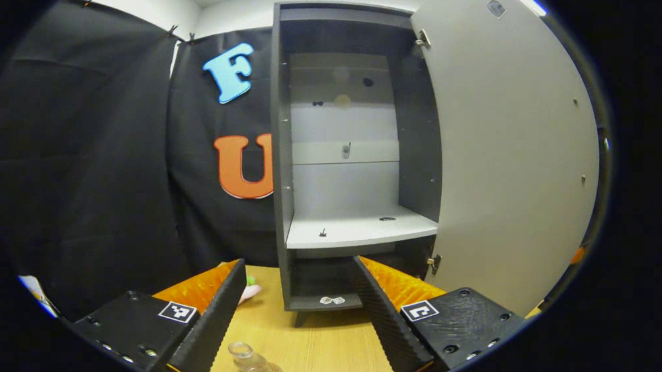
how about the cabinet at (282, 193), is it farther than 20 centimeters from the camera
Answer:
Yes
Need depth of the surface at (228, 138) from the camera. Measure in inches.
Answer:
About 31.5 inches
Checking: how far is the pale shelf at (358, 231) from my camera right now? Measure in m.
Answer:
About 0.459 meters
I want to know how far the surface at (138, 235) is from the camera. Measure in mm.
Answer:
About 558 millimeters
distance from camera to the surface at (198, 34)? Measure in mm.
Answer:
About 741 millimeters
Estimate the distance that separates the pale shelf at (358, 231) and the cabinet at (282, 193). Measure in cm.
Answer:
About 19.7 centimeters
